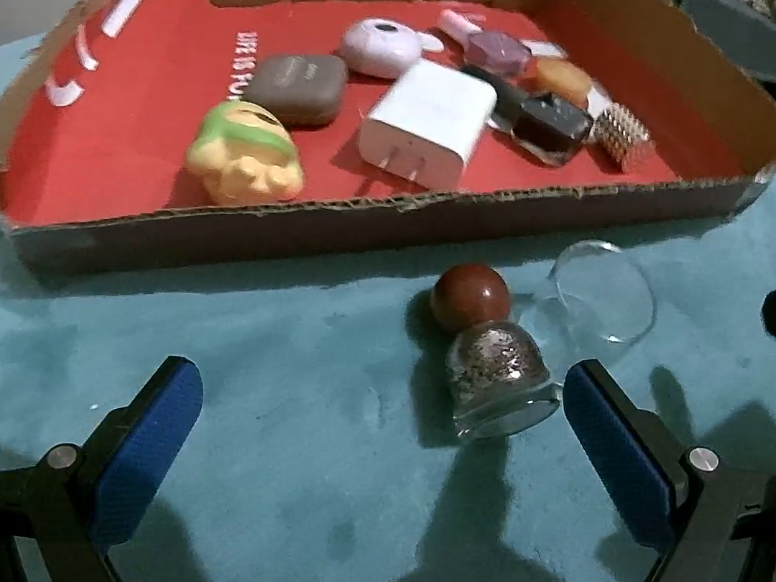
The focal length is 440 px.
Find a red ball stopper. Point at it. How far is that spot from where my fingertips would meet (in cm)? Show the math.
Where the fingertips would meet: pixel (379, 352), depth ≈ 13.1 cm
Red ball stopper: pixel (469, 294), depth ≈ 13.1 cm
Ahead = object depth − fingertip depth = 13.1 − 13.1 = 0.0 cm
Right of the fingertips ≈ 2.7 cm
Down from the fingertips ≈ -1.7 cm
Total distance = √(ahead² + right² + down²) = √(0.0² + 2.7² + (-1.7)²) = 3.2 cm
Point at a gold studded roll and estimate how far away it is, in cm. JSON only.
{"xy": [621, 133], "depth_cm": 20.3}
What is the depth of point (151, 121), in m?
0.19
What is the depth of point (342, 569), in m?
0.09
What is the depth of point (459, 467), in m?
0.12
